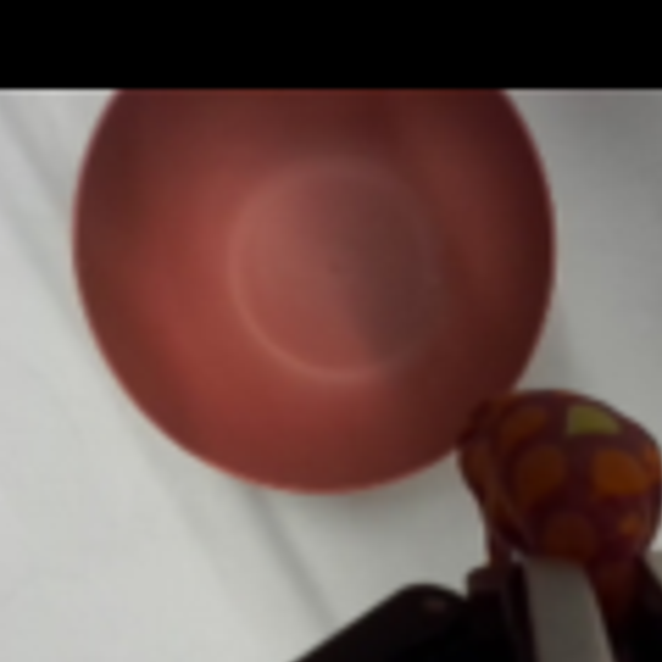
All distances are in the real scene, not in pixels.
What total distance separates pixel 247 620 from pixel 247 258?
0.573 ft

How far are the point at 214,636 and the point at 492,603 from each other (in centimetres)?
26.1

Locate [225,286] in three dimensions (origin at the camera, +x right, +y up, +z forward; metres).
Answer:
(-0.045, 0.018, 0.314)

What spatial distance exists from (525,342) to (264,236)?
129 millimetres

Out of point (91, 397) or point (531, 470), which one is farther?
point (91, 397)

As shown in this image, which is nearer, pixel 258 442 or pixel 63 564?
pixel 258 442

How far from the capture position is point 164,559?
1.081ft

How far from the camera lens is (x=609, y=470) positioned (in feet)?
0.384

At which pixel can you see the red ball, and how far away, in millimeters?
(564,475), 118 millimeters

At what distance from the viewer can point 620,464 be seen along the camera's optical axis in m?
0.118

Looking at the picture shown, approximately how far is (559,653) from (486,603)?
0.024 m

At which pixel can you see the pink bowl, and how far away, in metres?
[314, 275], 0.311 metres

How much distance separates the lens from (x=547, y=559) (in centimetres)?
10.9

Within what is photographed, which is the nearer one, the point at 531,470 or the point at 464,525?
the point at 531,470

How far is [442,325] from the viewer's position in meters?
0.297

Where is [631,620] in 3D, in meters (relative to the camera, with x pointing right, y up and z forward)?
(0.051, -0.049, 0.104)

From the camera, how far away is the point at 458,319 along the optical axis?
29.1cm

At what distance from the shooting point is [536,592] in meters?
0.098

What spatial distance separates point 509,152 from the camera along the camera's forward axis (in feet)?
0.834
